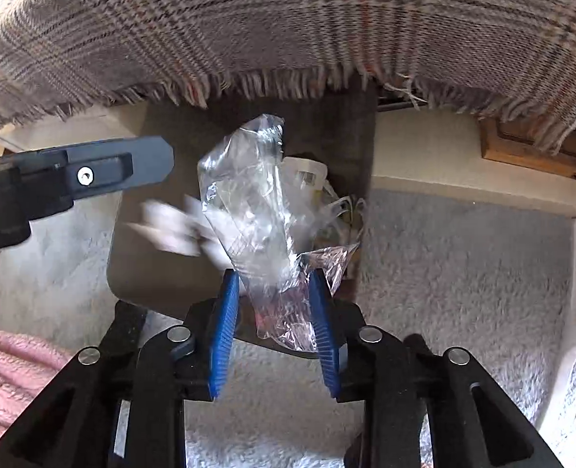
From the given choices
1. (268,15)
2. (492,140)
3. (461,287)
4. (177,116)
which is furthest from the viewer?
(461,287)

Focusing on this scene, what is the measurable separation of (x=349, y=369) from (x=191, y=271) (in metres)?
0.15

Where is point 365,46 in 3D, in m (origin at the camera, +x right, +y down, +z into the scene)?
(0.043, -0.099, 0.133)

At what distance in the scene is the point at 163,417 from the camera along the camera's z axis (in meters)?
0.05

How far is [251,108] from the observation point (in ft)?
0.67

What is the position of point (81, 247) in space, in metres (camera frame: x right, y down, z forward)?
(-0.431, 0.038, 0.521)

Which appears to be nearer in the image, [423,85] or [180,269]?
[423,85]

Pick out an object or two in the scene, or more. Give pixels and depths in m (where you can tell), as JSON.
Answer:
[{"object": "bin", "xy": [144, 270], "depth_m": 0.208}, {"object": "clear plastic wrapper", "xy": [251, 207]}, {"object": "white paper", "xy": [173, 229], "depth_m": 0.209}]

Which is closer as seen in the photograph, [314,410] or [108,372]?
[108,372]

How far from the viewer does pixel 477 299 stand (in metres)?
0.34

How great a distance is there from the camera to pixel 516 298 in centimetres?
33.0

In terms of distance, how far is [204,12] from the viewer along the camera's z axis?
0.393ft

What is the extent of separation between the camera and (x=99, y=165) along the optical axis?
80 millimetres

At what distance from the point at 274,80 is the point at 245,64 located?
0.02 meters

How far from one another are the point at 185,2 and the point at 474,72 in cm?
15.9

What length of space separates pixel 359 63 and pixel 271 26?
0.06m

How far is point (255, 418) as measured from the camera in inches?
15.22

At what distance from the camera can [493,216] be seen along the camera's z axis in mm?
352
